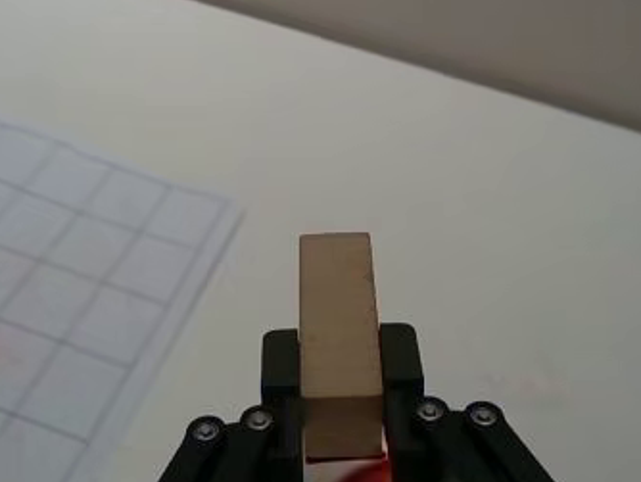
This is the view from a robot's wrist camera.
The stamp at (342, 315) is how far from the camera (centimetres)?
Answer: Somewhere near 17.1 cm.
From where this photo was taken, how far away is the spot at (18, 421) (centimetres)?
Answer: I'd say 26.3 cm.
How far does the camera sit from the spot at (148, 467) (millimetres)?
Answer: About 258 mm from the camera.
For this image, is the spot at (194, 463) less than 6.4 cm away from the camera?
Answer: no
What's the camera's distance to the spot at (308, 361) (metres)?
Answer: I'd estimate 0.165 m.
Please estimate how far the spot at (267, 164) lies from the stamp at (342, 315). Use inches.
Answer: About 7.1 in.
